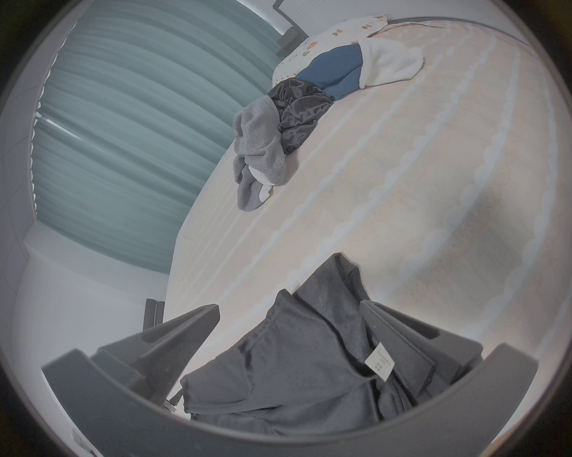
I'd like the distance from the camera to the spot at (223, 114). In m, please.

Maybe 1.105 m.

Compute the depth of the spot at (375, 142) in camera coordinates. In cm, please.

It's roughly 17.5 cm from the lens.

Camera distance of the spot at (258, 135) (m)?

Its depth is about 0.262 m.

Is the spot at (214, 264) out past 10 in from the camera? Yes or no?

Yes.

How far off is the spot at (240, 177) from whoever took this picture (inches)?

15.5 in from the camera.

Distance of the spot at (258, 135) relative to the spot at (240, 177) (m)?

About 0.154 m.

